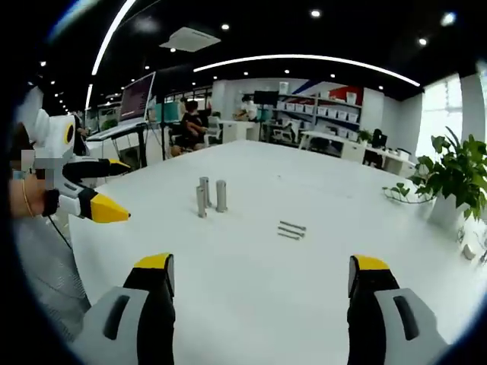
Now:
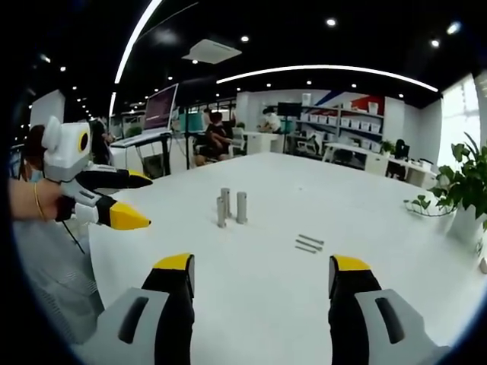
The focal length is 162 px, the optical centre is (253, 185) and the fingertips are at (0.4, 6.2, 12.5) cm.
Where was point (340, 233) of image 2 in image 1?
[321, 218]
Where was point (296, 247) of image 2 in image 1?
[278, 234]
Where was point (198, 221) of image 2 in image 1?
[177, 212]
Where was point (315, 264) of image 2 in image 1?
[298, 251]
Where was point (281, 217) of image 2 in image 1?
[262, 205]
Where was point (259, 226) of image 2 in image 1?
[240, 214]
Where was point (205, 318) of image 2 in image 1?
[186, 311]
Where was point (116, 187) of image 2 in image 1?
[98, 176]
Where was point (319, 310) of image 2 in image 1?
[305, 298]
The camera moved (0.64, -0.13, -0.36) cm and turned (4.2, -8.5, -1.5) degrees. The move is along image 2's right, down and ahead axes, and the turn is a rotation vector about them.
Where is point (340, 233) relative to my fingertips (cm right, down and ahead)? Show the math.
Match in image 1: (321, 218)
Lens distortion: too large to triangulate
Depth by eye ≈ 29.7 cm
Right of the camera ≈ 18.5 cm
Down from the camera ≈ 10.0 cm
From the fingertips = (right, down, depth) - fingertips = (18.5, 10.0, 29.7) - (0.4, 6.2, 12.5) = (18.1, 3.8, 17.2) cm
Between the fingers? no
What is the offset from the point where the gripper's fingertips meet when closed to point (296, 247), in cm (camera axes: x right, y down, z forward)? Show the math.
Match in image 1: (278, 234)
Lens distortion: small
Corrected for the turn = (278, 234) rotated by (-4.2, 8.5, 1.5) degrees = (303, 250)
Disparity in x = 303 - 296 = 7 px, too small to triangulate
Depth by eye ≈ 26.4 cm
Right of the camera ≈ 7.6 cm
Down from the camera ≈ 10.8 cm
From the fingertips = (right, down, depth) - fingertips = (7.6, 10.8, 26.4) - (0.4, 6.2, 12.5) = (7.2, 4.6, 13.9) cm
Between the fingers? no
